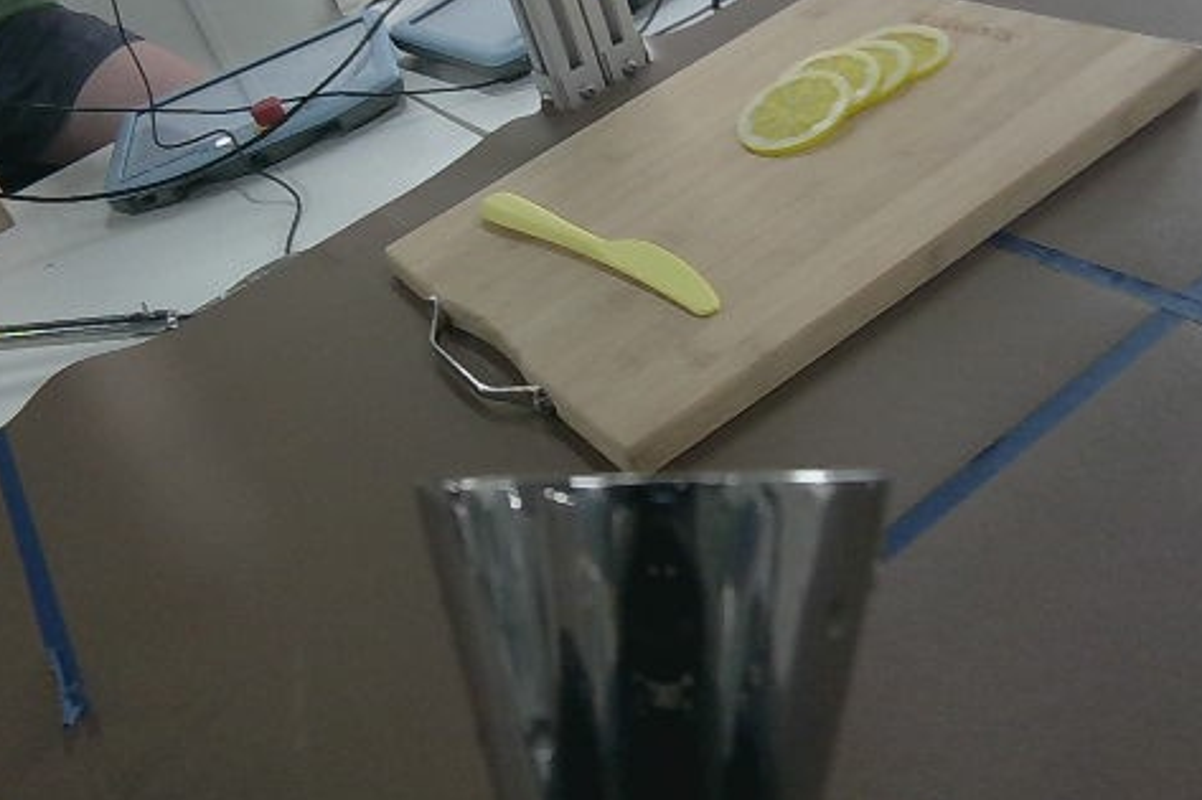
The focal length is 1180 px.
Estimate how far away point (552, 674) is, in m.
0.12
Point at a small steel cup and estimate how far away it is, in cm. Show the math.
Location: (656, 628)
Opposite edges: (467, 676), (846, 668)
Size in the image = √((846 − 467)² + (676 − 668)²) = 379 px
Physical size ≈ 4.0 cm
Depth = focal length × physical size / size in the image = 1180 × 4.0 / 379 = 12.5 cm
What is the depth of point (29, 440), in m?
0.61
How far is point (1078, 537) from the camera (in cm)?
36.0
